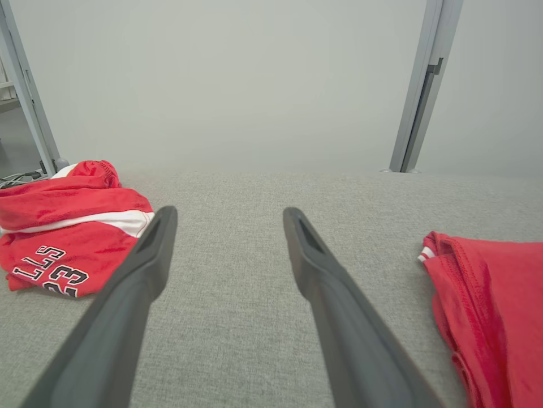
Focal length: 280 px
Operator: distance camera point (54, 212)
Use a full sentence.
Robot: The photo places point (54, 212) at a depth of 242 mm.
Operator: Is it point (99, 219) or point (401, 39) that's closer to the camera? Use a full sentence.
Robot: Comparing how far point (99, 219) and point (401, 39) are from the camera, the nearer is point (99, 219).
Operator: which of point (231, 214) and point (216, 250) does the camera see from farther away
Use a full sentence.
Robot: Between point (231, 214) and point (216, 250), the one lying at greater depth is point (231, 214).
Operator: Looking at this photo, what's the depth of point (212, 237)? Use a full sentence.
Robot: Point (212, 237) is at a depth of 287 mm.
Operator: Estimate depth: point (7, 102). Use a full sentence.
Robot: In this image, the depth of point (7, 102) is roughly 2277 mm.
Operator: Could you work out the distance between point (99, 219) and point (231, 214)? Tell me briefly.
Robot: Straight-line distance, point (99, 219) to point (231, 214): 141 mm.
